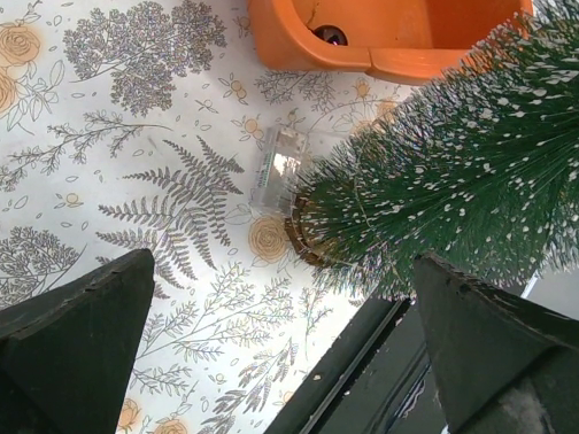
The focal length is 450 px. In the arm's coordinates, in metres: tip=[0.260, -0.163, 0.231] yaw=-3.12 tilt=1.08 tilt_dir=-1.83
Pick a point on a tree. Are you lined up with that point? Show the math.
Tree: at (508, 170)
Where the gripper would land if lowered vertically: (152, 266)
Gap right in the picture ≈ 0.088 m
Gap up in the picture ≈ 0.037 m
Picture right, in the arm's axes = (cos(yaw), sin(yaw)) = (cos(-3.12), sin(-3.12)) = (-1.000, -0.022)
Picture up, in the arm's axes = (-sin(yaw), cos(yaw)) = (0.022, -1.000)
Move = gap right * picture right + gap up * picture up = 0.088 * (-1.000, -0.022) + 0.037 * (0.022, -1.000) = (-0.087, -0.039) m
New position = tip + move = (0.260, -0.163) + (-0.087, -0.039) = (0.173, -0.202) m
Length of the move = sqrt((-0.087)^2 + (-0.039)^2) = 0.095 m
Lined up (within 0.02 m)? 0.095 >= 0.02, so no
